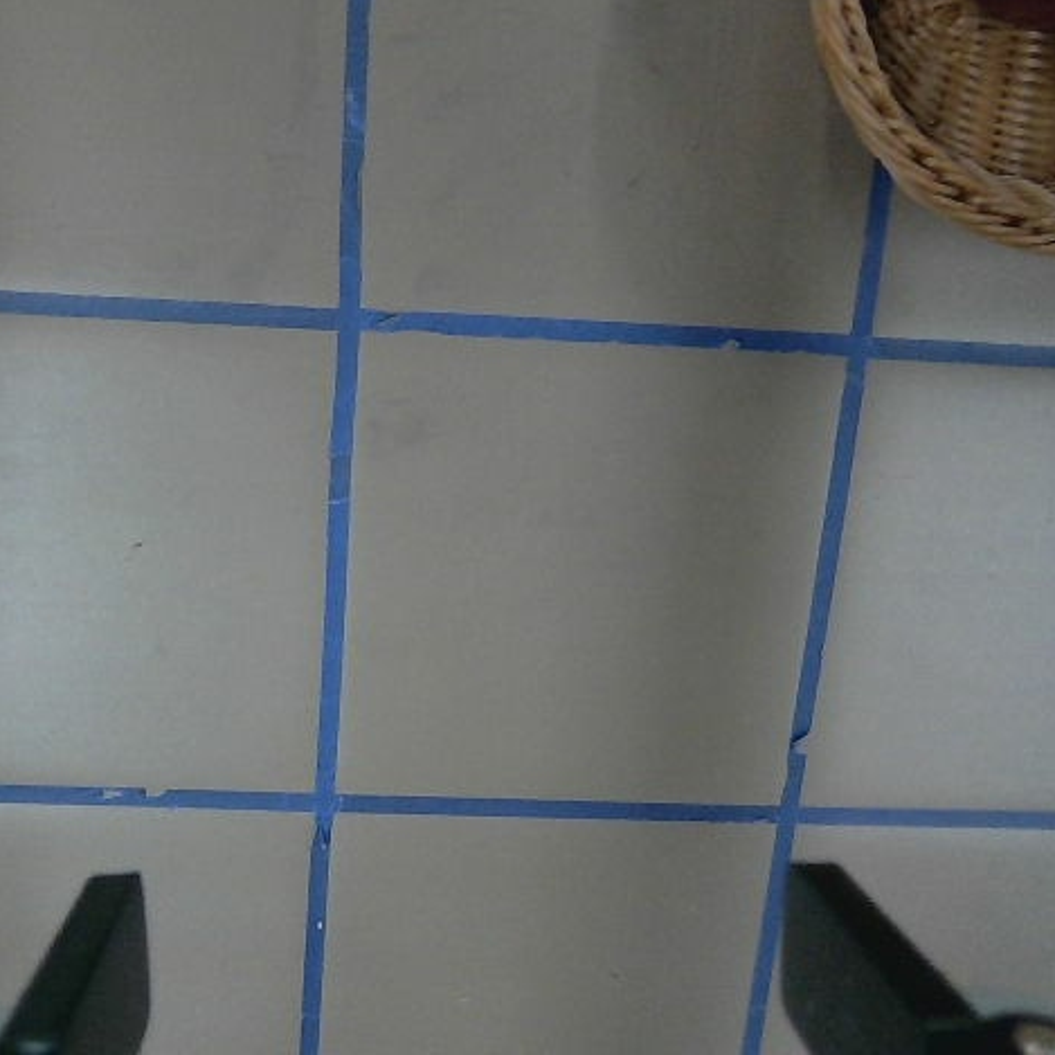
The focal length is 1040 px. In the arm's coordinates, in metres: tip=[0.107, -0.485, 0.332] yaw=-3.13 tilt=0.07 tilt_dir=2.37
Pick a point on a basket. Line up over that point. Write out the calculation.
Basket: pixel (972, 104)
Where the gripper would land: (375, 533)
Gap right in the picture ≈ 0.262 m
Gap up in the picture ≈ 0.183 m
Picture right, in the arm's axes = (cos(yaw), sin(yaw)) = (cos(-3.13), sin(-3.13)) = (-1.000, -0.012)
Picture up, in the arm's axes = (-sin(yaw), cos(yaw)) = (0.012, -1.000)
Move = gap right · picture right + gap up · picture up = 0.262 · (-1.000, -0.012) + 0.183 · (0.012, -1.000) = (-0.260, -0.186) m
Goal = tip + move = (0.107, -0.485) + (-0.260, -0.186) = (-0.153, -0.671) m
Distance to move = √((-0.260)² + (-0.186)²) = 0.320 m
Lined up before moving (within 0.02 m)? 0.320 ≥ 0.02, so no
